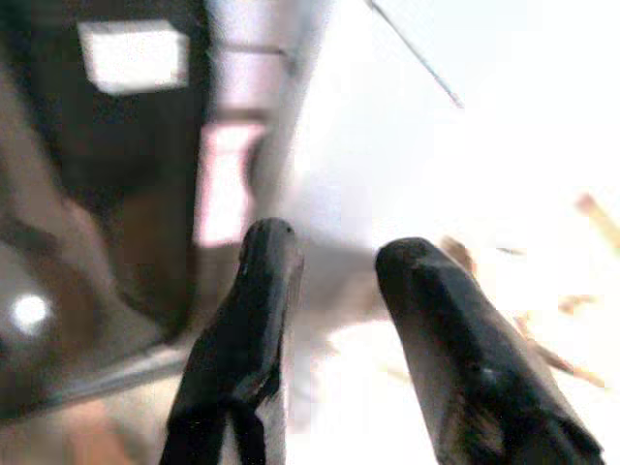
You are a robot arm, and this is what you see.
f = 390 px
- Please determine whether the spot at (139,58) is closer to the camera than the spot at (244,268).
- No.
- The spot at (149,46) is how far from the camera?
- Its depth is about 11.1 inches.
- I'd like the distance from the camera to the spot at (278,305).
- Roughly 2.6 inches from the viewpoint.
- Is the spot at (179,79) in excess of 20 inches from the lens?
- No.
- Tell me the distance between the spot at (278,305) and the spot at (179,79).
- About 12.0 inches, straight-line.
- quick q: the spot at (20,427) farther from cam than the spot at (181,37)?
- Yes.
